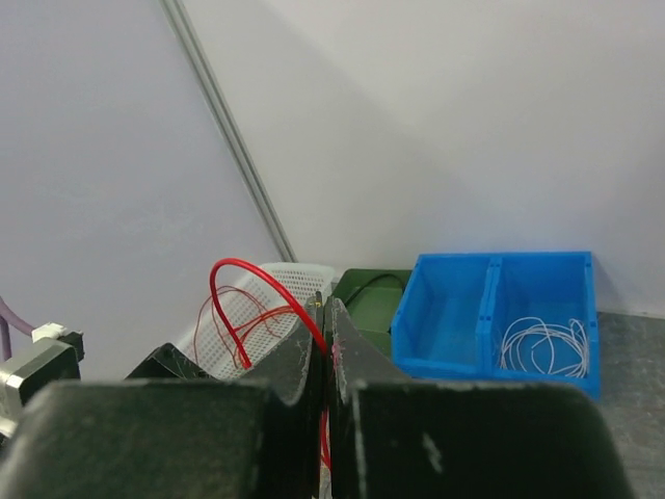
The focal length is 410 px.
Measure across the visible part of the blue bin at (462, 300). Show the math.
Real size ~ 30.1 cm
Opposite edges: (392, 325), (596, 325)
Size in pixels = 596 - 392 = 204 px
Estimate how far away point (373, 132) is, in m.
0.772
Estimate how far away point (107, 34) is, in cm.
73.3
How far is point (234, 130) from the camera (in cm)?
94.2
